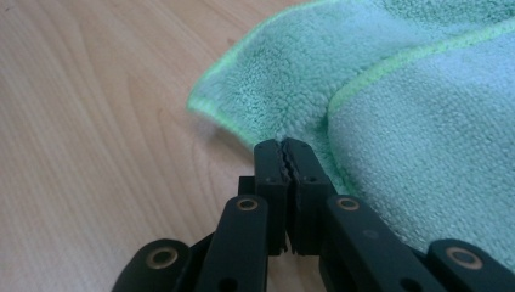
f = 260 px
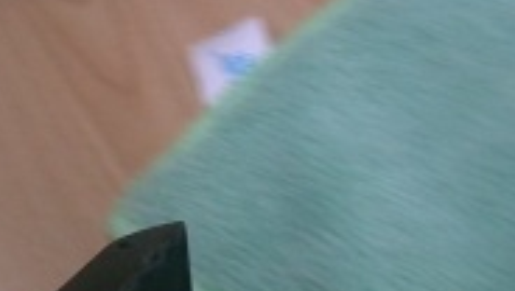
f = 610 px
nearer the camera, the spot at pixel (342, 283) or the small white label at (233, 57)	the spot at pixel (342, 283)
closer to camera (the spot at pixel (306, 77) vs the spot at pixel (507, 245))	the spot at pixel (507, 245)
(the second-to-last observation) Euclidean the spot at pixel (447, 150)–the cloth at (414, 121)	1.4 centimeters
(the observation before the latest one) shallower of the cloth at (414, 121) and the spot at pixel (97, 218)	the cloth at (414, 121)
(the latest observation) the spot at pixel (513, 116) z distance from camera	13.8 centimeters
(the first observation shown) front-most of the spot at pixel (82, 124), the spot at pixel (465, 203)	the spot at pixel (465, 203)
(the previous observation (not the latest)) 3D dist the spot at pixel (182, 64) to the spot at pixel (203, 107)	5.2 centimeters
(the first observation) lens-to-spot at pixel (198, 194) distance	11.3 centimeters
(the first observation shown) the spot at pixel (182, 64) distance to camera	14.4 centimeters
